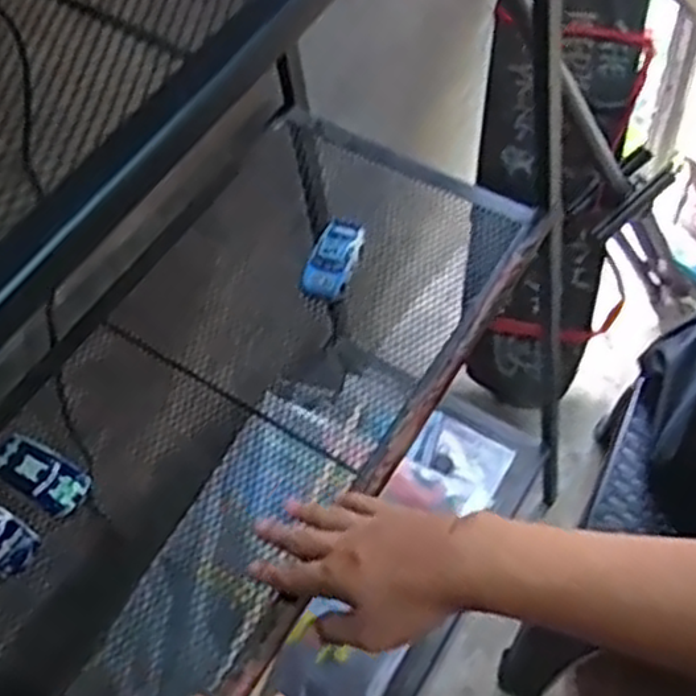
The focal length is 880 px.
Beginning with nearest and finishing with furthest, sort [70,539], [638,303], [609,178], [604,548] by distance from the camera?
[604,548] < [70,539] < [609,178] < [638,303]

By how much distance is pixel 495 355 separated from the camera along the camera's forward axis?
1.306 meters

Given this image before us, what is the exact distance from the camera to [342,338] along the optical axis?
1.167 m

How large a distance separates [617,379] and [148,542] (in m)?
0.711

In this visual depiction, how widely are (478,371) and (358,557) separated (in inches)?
31.27

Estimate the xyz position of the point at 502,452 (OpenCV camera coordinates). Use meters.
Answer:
(0.190, 0.127, 1.084)

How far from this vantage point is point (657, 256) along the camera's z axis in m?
1.266

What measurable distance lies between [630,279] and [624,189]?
0.309m

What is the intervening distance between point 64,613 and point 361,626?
52.9 centimetres

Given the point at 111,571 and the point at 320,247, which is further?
the point at 111,571

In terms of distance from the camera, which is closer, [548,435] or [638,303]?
[548,435]

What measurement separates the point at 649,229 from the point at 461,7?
0.388 meters

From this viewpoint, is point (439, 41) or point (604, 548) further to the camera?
point (439, 41)

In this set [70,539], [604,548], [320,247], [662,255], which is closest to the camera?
[604,548]

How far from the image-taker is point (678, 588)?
0.412 meters

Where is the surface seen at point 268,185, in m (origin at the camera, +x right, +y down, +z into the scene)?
(-0.081, -0.168, 0.906)

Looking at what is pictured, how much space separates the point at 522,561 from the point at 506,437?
2.082ft

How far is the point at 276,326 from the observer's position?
3.262ft

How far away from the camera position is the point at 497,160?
45.00 inches

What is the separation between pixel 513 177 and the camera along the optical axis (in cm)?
116.0

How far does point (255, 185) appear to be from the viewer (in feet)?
2.936

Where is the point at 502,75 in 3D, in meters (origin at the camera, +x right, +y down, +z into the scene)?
(0.193, -0.340, 1.068)

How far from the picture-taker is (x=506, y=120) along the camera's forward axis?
43.79 inches
